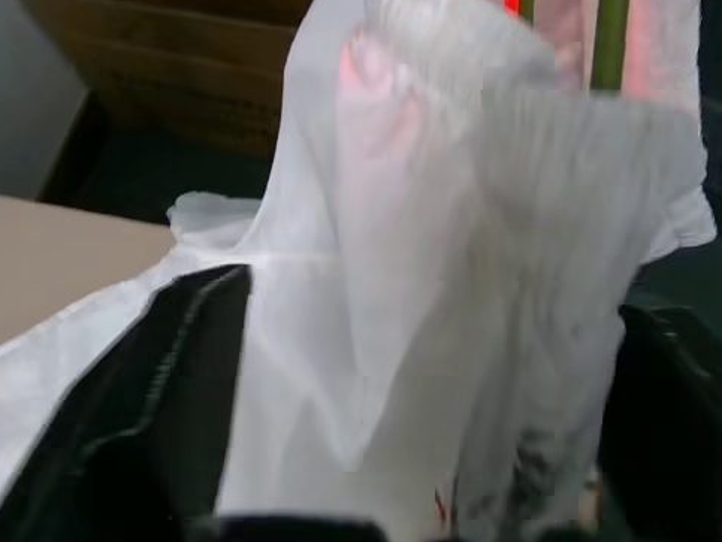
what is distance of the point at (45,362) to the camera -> The point at (45,362) sits about 307 millimetres away.
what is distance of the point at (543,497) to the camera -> The point at (543,497) sits about 74 millimetres away.
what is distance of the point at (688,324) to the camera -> The point at (688,324) sits about 73 millimetres away.
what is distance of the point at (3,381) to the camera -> The point at (3,381) sits about 305 millimetres away.
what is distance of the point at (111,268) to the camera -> The point at (111,268) sits about 333 millimetres away.
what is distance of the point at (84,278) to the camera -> The point at (84,278) sits about 330 millimetres away.
